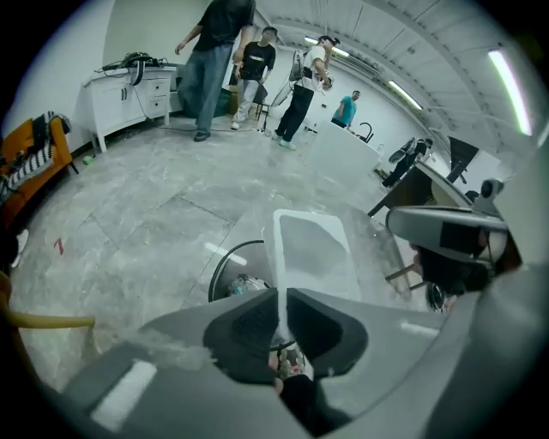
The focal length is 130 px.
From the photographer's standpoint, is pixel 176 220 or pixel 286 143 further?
pixel 286 143

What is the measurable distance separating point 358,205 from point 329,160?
23.60 inches

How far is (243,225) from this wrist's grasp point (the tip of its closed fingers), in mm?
564

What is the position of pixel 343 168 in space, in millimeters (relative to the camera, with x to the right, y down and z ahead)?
(744, -641, 1327)

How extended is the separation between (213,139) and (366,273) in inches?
72.50

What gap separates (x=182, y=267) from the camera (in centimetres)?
41.7

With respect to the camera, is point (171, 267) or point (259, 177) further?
point (259, 177)

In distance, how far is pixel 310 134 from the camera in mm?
3422

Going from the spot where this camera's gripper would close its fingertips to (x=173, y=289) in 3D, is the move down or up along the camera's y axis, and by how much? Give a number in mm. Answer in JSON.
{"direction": "down", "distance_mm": 180}

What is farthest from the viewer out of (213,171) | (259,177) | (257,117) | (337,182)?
(257,117)

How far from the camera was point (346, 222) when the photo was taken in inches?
38.92

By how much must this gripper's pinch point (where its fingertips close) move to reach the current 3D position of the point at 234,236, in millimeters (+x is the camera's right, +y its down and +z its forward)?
(-213, 3, 475)

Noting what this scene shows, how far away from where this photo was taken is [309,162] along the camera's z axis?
1411 millimetres

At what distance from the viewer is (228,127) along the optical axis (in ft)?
5.180

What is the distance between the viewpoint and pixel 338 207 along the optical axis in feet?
3.551

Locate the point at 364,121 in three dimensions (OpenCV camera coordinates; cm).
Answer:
(276.3, -333.5, 306.4)

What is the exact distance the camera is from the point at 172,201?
571 millimetres

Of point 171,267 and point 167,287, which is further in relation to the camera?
point 171,267

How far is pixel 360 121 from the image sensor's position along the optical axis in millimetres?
3099

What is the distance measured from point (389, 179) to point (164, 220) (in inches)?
156.30

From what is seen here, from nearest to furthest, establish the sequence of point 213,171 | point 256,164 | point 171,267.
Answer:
point 171,267, point 213,171, point 256,164

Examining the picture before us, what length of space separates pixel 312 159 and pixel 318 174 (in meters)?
0.192

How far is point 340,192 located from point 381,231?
0.604 meters

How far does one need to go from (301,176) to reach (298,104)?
1.022 m

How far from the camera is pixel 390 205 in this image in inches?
41.57

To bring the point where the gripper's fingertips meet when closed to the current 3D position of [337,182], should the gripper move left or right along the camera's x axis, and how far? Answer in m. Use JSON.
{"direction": "right", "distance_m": 0.712}

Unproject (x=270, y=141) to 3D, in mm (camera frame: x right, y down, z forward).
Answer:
(-111, -1149, 1623)
